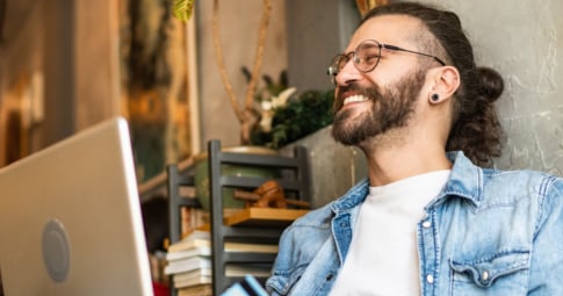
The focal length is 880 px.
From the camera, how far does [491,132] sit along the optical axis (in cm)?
213

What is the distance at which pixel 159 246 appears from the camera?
3.75m

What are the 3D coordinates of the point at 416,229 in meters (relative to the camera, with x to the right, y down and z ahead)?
(0.27, 0.17, 1.82)

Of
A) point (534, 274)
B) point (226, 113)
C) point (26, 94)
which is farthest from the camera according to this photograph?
point (26, 94)

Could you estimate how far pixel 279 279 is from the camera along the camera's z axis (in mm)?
2104

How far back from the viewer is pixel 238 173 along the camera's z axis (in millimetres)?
2760

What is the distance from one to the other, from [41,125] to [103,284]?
18.3 feet

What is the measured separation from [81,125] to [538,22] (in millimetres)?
4357

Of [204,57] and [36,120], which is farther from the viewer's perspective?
[36,120]

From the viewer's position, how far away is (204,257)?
2.67 m

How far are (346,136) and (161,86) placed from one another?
2613 mm

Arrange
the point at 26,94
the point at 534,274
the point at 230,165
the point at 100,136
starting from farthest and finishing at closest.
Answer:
the point at 26,94 > the point at 230,165 > the point at 534,274 > the point at 100,136

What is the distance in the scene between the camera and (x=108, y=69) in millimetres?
5357

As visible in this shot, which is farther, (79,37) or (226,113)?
(79,37)

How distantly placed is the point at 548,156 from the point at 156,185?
102 inches

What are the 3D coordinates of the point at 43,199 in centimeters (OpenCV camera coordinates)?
(-40, 8, 145)

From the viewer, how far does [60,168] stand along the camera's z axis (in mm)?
1381

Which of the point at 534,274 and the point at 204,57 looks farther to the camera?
the point at 204,57

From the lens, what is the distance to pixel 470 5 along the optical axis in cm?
235

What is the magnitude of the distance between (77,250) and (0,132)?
7.14 m

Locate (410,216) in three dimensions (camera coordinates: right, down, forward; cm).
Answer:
(27, 14, 188)

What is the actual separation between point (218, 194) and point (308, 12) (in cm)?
72

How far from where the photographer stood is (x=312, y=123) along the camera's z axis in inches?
109
